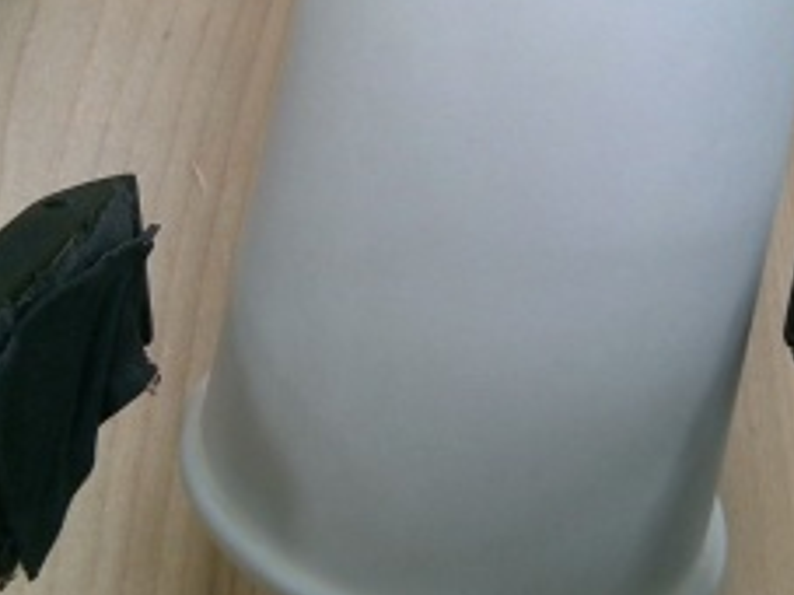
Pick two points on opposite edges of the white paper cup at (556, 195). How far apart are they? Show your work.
Real span ≈ 5.3 cm
Edges: (267, 145), (767, 233)
Span in the image = √((767 − 267)² + (233 − 145)²) = 508 px
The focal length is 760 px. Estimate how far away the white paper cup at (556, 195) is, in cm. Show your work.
Depth = focal length × real span ÷ span in the image = 760 × 5.3 ÷ 508 = 7.9 cm
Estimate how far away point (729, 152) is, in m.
0.072
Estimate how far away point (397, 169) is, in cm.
7.3
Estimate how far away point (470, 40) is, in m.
0.070
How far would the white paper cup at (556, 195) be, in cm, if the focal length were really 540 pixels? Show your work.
Depth = focal length × real span ÷ span in the image = 540 × 5.3 ÷ 508 = 5.6 cm
